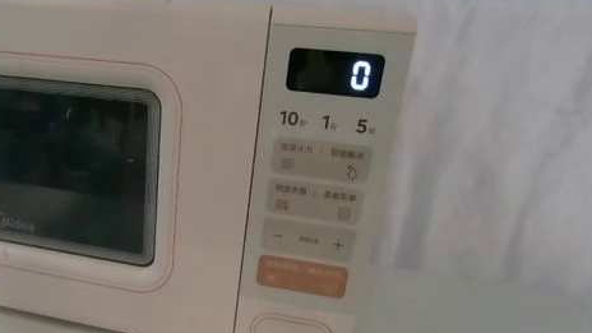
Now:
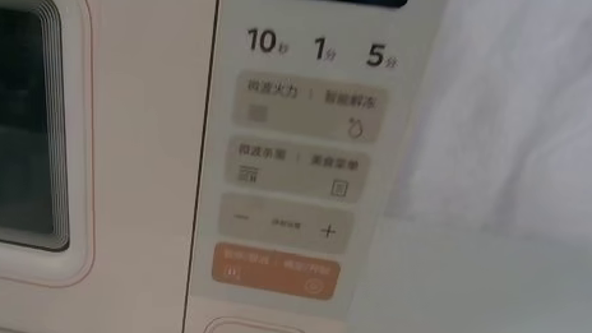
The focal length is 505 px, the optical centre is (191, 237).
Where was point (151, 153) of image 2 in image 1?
[216, 192]
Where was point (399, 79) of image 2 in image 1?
[378, 141]
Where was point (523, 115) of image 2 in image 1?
[516, 183]
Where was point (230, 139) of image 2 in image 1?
[269, 181]
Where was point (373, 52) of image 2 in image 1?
[360, 124]
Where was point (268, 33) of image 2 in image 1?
[293, 114]
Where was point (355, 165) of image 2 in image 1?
[353, 197]
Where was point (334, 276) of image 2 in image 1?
[344, 279]
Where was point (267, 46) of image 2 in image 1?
[292, 122]
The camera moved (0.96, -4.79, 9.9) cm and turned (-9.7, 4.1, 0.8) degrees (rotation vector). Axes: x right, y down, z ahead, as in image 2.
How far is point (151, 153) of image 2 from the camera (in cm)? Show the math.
Match in image 1: (216, 192)
Lens distortion: small
With the camera's turn undone = (216, 192) rotated by (9.7, -4.1, -0.8) degrees = (179, 104)
Parallax in y = 104 − 153 = -49 px
Pixels from centre = 104 − 237 = -133 px
Depth = (focal length × move down − pixels from centre × move ahead) / parallax = (505 × (-4.79) − (-133) × 9.9) / (-49) = (-2418.95 − (-1316.7)) / (-49) = -1102.25 / (-49) = 22.5 cm
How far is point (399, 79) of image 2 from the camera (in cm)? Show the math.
Match in image 1: (378, 141)
Lens distortion: small
With the camera's turn undone = (378, 141) rotated by (9.7, -4.1, -0.8) degrees = (344, 50)
Parallax in x = 344 − 399 = -55 px
Pixels from centre = 344 − 191 = 153 px
Depth = (focal length × move right − pixels from centre × move ahead) / parallax = (505 × 0.96 − 153 × 9.9) / (-55) = (484.8 − 1514.7) / (-55) = -1029.9 / (-55) = 18.7 cm
